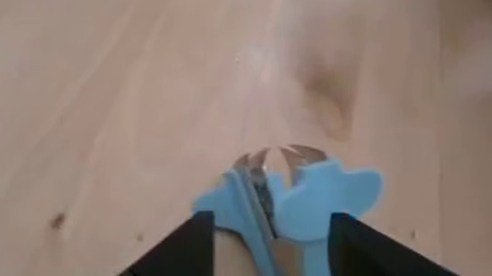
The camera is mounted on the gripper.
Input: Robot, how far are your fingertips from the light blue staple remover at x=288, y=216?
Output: 1.3 inches
